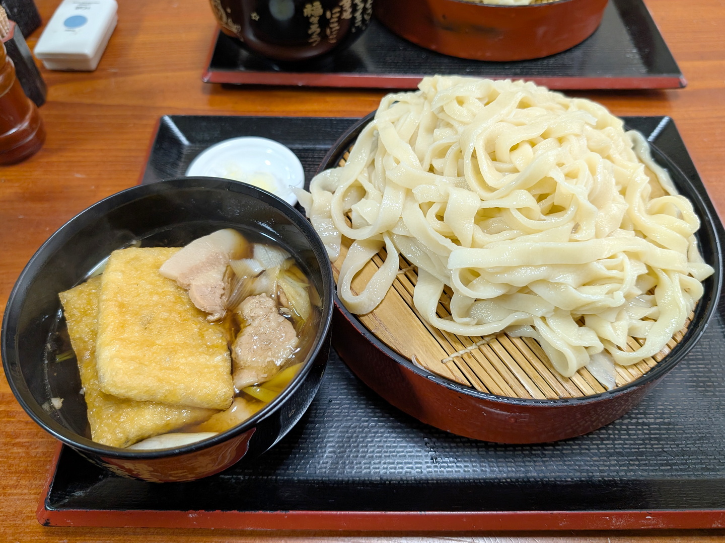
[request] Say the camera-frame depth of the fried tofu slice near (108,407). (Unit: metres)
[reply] Roughly 0.252 m
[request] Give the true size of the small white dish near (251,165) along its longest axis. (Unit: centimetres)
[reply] Roughly 7.4 cm
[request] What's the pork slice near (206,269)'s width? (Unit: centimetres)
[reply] Roughly 3.9 cm
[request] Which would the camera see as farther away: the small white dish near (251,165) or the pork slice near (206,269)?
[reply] The small white dish
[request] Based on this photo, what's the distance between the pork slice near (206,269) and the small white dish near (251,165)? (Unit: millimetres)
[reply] Roughly 136 mm
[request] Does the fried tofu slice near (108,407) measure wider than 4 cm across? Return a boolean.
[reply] True
